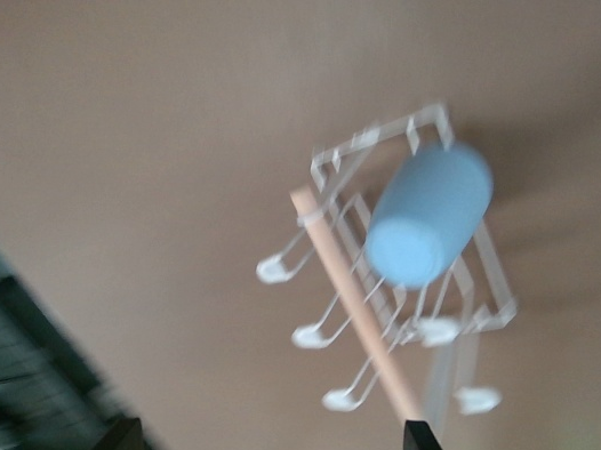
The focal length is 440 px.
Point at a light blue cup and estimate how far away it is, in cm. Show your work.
Pixel: (435, 200)
Edges: (387, 186), (469, 240)
Apparent span = sqrt((469 - 387)^2 + (240 - 186)^2) = 98 px
True span: about 6.7 cm
Distance from the camera = focal length * true span / apparent span = 440 * 6.7 / 98 = 30.1 cm
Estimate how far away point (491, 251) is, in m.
0.431
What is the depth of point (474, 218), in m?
0.314
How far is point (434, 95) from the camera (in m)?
0.377
